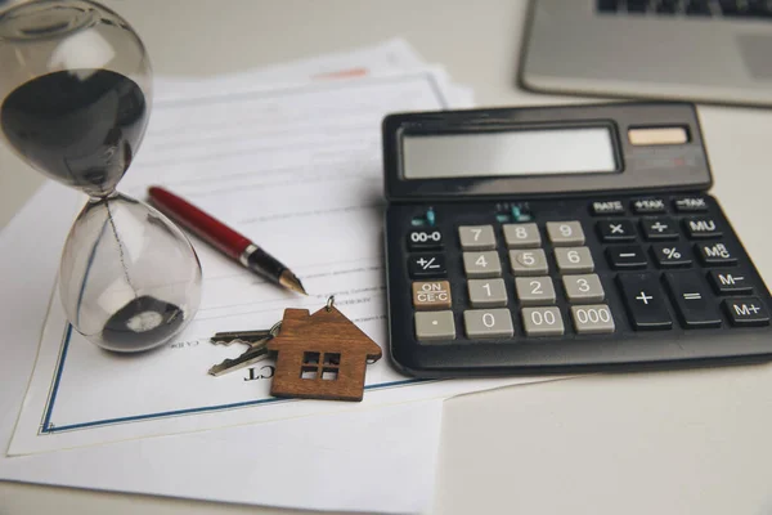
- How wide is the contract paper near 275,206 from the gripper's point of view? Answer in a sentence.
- I'd say 17.5 cm.
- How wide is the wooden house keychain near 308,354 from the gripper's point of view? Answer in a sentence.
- I'd say 4.1 cm.
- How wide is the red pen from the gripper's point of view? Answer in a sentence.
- I'd say 1.1 cm.
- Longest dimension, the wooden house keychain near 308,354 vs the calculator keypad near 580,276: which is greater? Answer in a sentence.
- The calculator keypad is the larger one.
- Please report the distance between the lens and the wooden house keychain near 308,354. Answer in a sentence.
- The wooden house keychain near 308,354 sits about 38.3 cm away.
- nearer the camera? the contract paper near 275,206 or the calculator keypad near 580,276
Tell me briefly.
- The calculator keypad, it seems.
